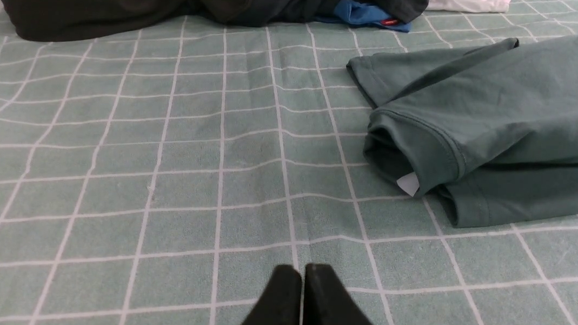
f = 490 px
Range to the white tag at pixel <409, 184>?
314 mm
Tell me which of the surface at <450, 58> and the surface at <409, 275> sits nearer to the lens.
the surface at <409, 275>
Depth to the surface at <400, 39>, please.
538 mm
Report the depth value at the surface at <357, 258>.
286 mm
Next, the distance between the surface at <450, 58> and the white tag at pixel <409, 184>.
218 mm
